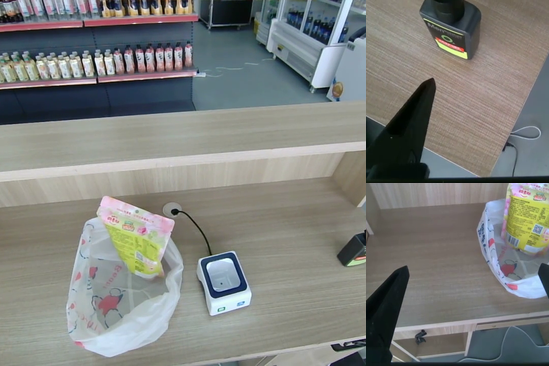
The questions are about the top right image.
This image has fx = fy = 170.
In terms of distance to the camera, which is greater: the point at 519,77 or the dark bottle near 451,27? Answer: That would be the point at 519,77.
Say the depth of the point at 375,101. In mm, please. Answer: Approximately 283 millimetres.
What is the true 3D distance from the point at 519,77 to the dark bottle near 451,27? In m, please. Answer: Approximately 0.150 metres.
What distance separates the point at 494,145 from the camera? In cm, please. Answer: Around 26.3 centimetres.
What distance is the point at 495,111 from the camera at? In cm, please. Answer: 26.8 centimetres or so.
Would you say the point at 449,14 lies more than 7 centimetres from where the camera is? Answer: Yes
